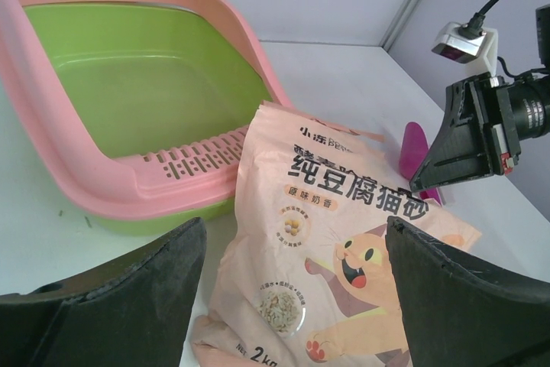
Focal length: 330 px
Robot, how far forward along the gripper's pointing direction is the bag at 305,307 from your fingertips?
About 21 mm
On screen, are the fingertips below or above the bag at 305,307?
Above
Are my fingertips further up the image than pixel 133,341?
Yes
